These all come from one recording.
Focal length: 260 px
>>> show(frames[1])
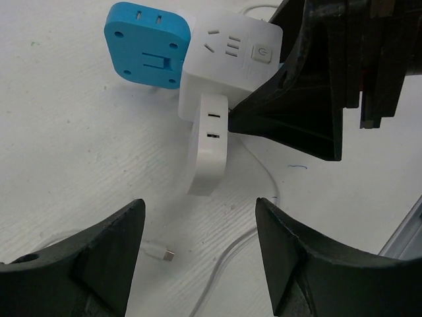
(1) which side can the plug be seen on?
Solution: Left
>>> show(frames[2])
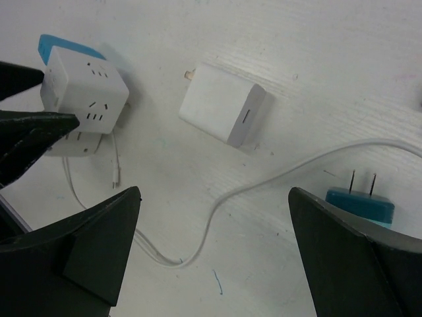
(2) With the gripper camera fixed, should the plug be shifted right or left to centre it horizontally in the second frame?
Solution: Left
